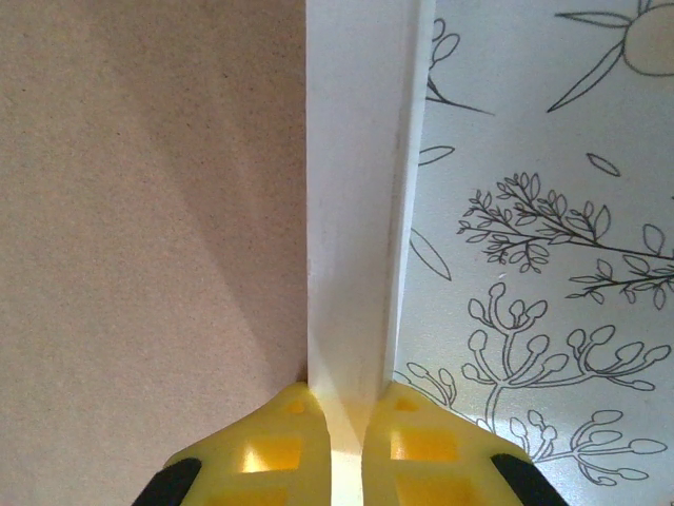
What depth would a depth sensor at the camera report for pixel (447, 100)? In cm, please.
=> 6.8
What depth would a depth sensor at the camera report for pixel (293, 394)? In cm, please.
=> 8.7
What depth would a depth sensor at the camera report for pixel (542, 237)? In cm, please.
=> 7.2
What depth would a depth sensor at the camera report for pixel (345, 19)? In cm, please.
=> 6.5
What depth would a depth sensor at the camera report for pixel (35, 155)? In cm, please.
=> 10.7
